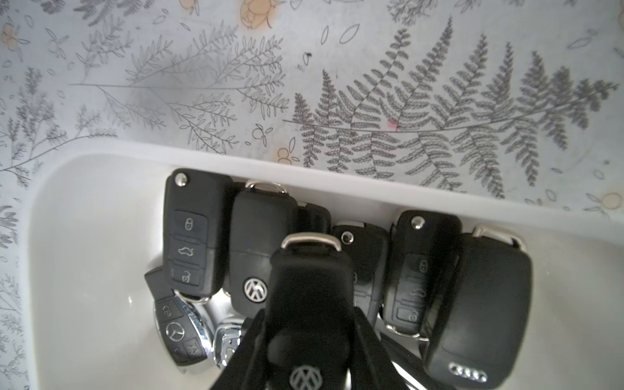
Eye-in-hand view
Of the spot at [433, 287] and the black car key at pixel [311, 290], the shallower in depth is the black car key at pixel [311, 290].
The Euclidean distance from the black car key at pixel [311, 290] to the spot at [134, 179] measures 0.111 m.
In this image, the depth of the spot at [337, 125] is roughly 0.128 m.
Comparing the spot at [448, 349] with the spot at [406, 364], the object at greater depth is the spot at [406, 364].
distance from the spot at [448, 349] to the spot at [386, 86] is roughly 0.124 m
